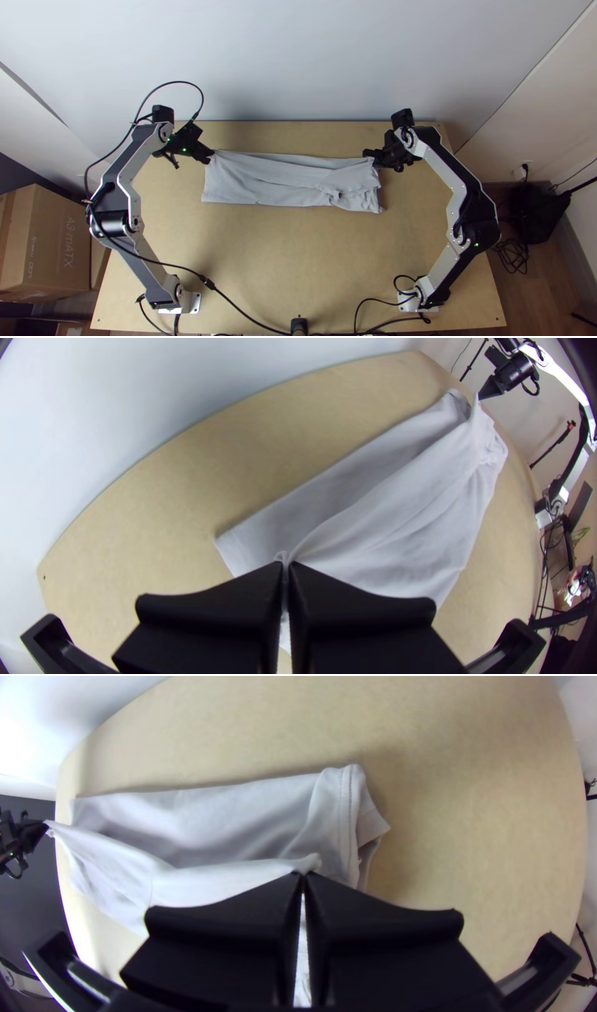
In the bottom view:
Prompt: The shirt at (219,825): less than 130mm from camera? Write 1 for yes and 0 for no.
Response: 0

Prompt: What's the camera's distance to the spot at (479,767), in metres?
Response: approx. 0.144m

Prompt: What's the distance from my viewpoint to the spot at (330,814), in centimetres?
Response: approx. 15.4cm

